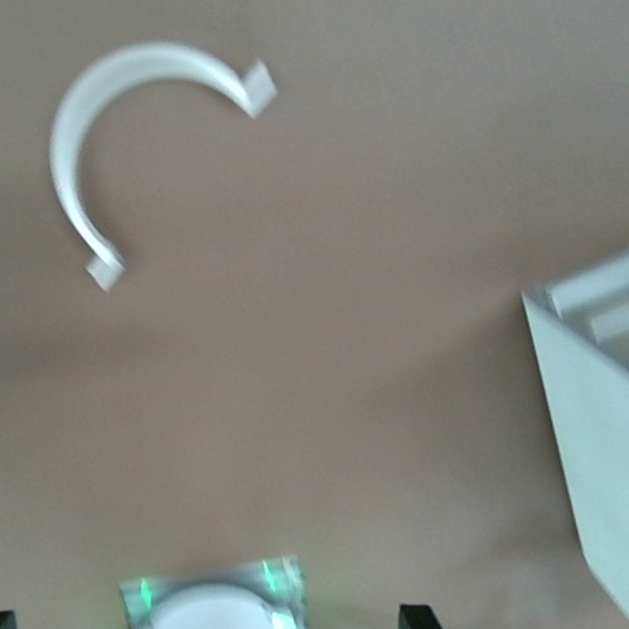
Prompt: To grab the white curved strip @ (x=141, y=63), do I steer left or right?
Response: Left

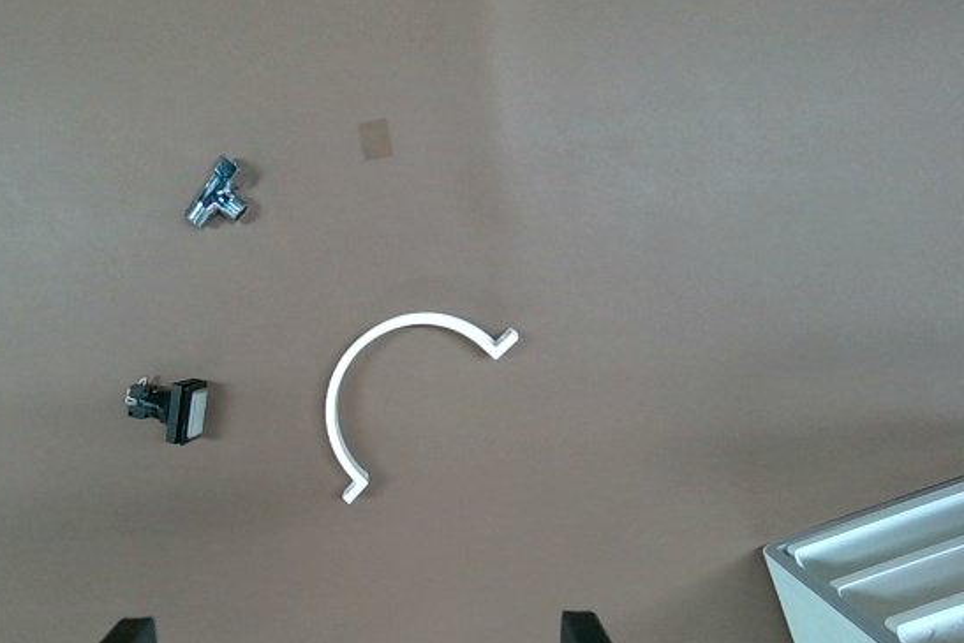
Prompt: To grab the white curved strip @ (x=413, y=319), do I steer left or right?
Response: Right

